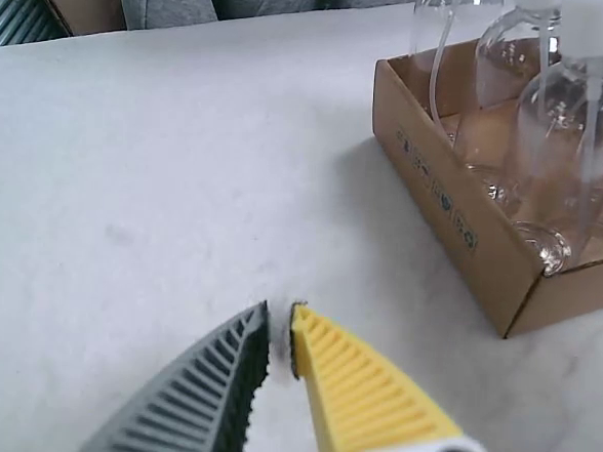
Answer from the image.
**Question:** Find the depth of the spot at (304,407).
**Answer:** 20.8 centimeters

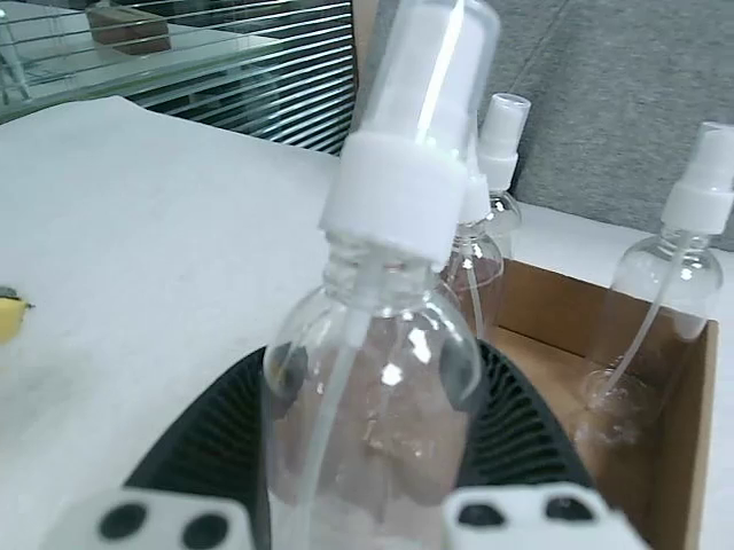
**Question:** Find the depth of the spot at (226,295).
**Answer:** 36.0 centimeters

